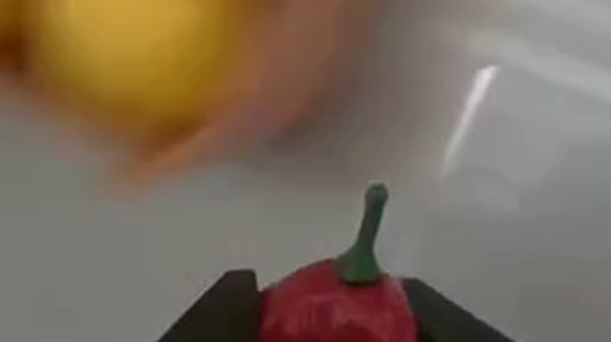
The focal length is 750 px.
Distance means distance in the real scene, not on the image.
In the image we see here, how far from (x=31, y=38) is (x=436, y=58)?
12.0cm

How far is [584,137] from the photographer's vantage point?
7.91 inches

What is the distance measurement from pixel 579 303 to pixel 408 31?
8.7 cm

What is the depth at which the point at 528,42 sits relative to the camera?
0.205 metres

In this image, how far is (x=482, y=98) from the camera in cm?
20.9

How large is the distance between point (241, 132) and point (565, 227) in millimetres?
89

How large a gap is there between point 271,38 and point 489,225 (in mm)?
88

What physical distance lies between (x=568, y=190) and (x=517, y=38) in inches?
1.69

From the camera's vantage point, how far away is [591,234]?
20.0cm

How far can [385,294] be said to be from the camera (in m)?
0.090

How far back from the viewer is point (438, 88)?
21.2cm

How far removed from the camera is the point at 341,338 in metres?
0.083

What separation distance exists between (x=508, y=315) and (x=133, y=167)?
4.93 inches

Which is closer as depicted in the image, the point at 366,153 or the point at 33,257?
the point at 366,153

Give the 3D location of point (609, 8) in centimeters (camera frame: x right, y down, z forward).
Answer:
(7.9, -4.2, 19.9)

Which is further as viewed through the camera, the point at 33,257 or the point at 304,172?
the point at 33,257

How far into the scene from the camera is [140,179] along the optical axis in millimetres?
244

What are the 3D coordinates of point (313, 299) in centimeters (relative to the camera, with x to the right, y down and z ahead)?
(0.1, 1.5, 8.6)

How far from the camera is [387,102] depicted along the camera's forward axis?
21.7 cm

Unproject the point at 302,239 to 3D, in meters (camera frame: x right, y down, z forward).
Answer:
(-0.001, 0.020, 0.226)
